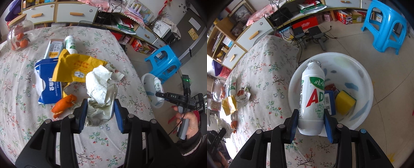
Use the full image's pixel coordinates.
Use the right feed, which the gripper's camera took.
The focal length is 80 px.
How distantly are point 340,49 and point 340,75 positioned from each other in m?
0.393

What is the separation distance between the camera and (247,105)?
19.1cm

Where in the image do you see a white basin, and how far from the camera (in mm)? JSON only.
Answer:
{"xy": [367, 82], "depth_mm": 135}

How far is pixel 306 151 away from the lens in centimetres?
12.5

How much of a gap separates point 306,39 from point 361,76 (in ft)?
1.898

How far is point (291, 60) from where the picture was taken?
1.268 feet

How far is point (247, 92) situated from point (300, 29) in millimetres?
633

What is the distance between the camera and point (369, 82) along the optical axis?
0.131 m

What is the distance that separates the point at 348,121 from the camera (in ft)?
0.535

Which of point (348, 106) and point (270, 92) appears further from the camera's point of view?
point (348, 106)

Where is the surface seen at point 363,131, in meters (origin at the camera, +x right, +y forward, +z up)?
(0.056, 0.063, -0.042)

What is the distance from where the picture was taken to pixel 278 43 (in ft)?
0.974

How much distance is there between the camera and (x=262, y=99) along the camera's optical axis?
17.6 cm

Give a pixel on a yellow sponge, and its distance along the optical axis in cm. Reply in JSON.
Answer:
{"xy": [345, 103], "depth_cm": 23.0}

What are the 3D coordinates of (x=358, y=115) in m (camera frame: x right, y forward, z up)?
(0.099, 0.139, -0.052)

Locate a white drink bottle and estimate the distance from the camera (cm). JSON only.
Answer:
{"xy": [312, 98], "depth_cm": 10.0}

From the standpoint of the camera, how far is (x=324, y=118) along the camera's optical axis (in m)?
0.102

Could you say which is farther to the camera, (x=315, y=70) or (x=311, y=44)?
(x=311, y=44)

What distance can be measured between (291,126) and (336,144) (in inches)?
8.96

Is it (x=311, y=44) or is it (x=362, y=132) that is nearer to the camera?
(x=362, y=132)
